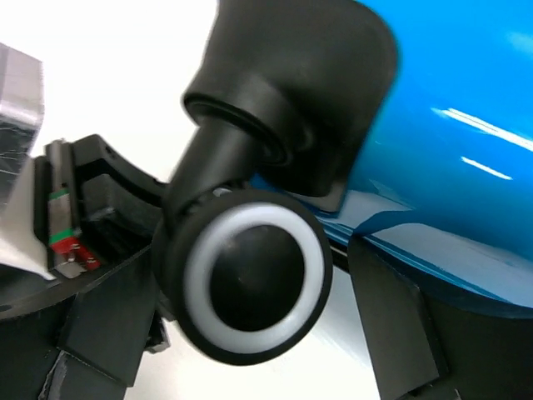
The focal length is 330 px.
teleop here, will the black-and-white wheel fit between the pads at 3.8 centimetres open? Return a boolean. False
